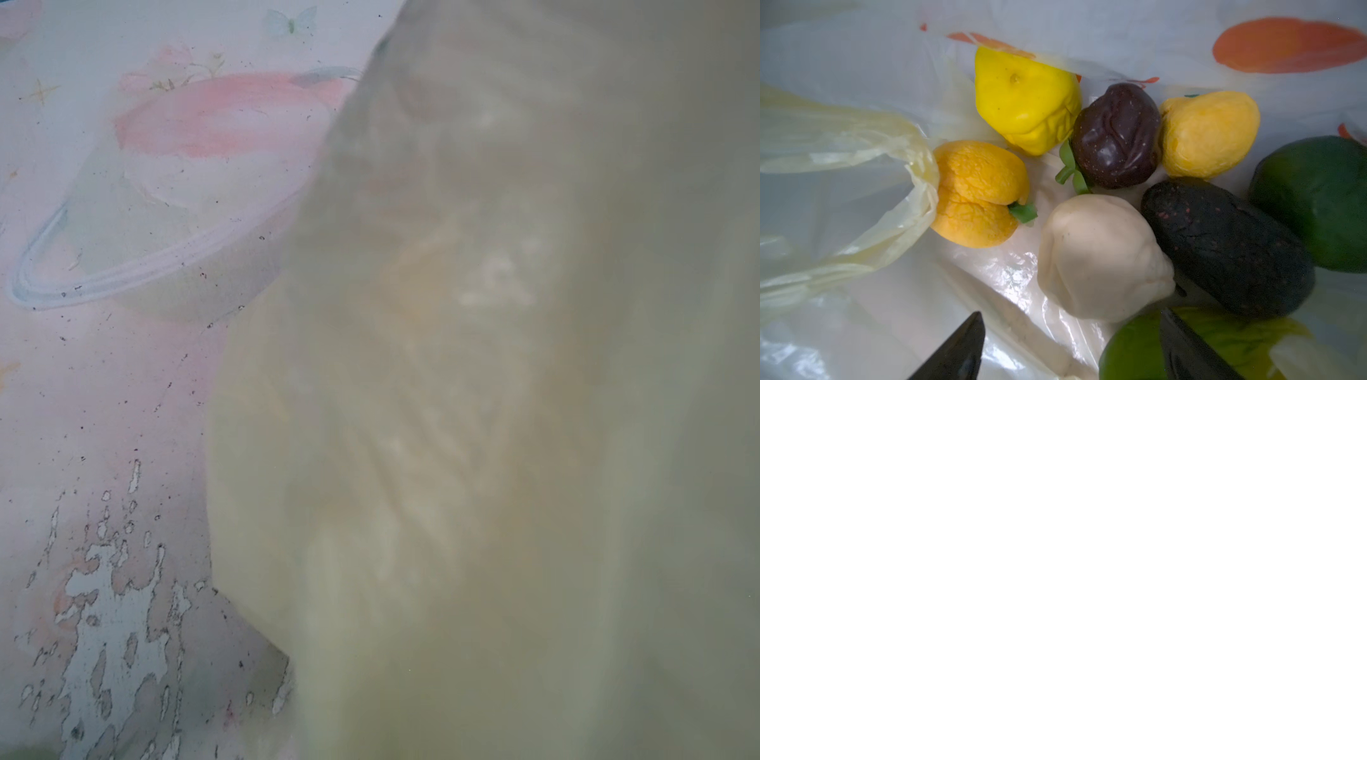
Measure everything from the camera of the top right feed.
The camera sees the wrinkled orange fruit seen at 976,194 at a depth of 4.9 inches.
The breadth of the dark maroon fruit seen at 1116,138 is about 2.0 inches.
